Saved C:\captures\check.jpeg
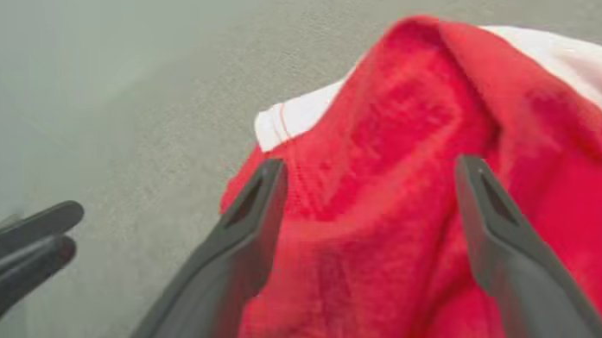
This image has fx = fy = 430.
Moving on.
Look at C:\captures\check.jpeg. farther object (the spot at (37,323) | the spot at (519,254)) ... The spot at (37,323)
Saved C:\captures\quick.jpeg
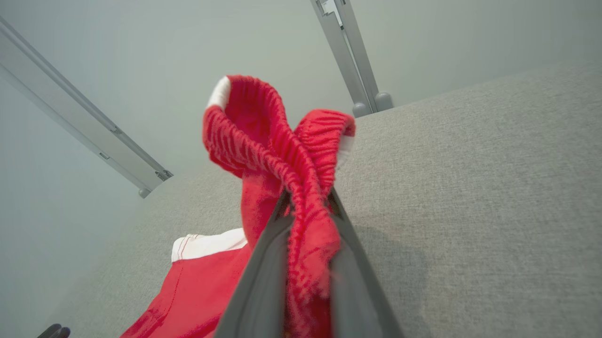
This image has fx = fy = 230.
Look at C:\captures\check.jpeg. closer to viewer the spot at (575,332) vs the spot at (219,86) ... The spot at (575,332)
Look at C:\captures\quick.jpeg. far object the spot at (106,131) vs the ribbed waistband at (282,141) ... The spot at (106,131)
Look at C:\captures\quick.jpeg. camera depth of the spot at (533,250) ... 12.9 centimetres
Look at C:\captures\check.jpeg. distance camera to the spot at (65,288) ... 29.1 centimetres
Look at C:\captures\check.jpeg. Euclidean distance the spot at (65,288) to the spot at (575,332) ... 30.0 centimetres
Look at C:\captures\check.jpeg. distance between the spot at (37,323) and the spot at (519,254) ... 29.4 centimetres
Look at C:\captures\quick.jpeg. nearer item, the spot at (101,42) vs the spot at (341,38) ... The spot at (341,38)
